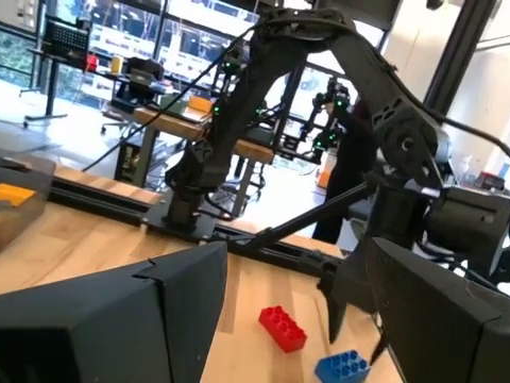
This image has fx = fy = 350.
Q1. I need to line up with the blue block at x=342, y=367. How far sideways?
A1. Roughly 7.8 centimetres to the right for the blue block at x=342, y=367.

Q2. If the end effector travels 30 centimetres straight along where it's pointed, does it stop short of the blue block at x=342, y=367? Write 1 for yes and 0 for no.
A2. 0

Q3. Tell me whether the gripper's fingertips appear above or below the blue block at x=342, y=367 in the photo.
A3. The gripper's fingertips appear above the blue block at x=342, y=367 in the photo.

